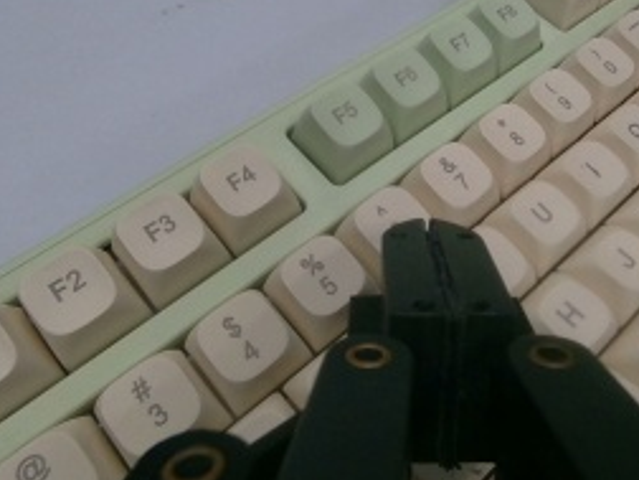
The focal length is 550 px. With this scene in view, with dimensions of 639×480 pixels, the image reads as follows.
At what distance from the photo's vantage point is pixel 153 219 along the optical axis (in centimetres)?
11.1

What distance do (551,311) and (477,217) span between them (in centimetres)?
2.6

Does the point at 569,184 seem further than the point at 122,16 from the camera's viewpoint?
No

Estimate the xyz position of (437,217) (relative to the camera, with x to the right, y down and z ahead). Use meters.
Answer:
(0.025, -0.005, 0.116)

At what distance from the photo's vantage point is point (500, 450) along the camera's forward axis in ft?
0.239

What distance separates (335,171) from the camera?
4.96 inches

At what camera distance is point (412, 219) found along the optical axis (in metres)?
0.115

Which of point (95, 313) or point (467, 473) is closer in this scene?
point (467, 473)

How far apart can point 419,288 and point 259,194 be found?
0.047m

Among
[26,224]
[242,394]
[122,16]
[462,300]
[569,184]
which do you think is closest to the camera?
[462,300]

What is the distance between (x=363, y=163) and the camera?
0.418 ft

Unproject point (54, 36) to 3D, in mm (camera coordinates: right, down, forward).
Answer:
(-92, -71, 199)

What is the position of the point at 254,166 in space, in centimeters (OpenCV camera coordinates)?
(-1.3, -1.6, 11.8)

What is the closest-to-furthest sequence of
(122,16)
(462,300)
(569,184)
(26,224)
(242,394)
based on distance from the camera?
(462,300) → (242,394) → (569,184) → (26,224) → (122,16)

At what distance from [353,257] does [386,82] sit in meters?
0.046

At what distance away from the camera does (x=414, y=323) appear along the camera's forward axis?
0.246ft

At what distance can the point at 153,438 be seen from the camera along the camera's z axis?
0.310ft

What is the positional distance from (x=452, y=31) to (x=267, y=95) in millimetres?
68

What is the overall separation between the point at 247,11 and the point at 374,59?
8.9cm

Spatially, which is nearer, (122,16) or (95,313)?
(95,313)

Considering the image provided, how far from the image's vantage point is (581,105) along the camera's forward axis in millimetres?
131

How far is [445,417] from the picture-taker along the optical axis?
77mm
